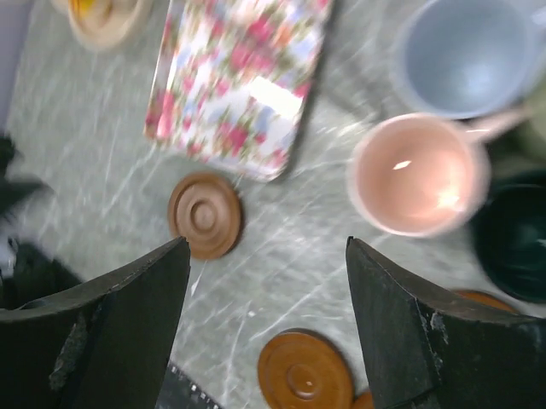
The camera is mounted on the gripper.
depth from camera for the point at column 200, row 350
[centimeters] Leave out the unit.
43.4
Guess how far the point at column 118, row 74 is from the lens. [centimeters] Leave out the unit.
48.5
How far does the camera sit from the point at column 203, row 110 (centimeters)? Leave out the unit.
41.7
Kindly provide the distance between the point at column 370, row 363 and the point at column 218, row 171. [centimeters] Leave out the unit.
33.4
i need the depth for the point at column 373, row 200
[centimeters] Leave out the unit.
28.2
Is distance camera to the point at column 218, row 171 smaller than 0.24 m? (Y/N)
N
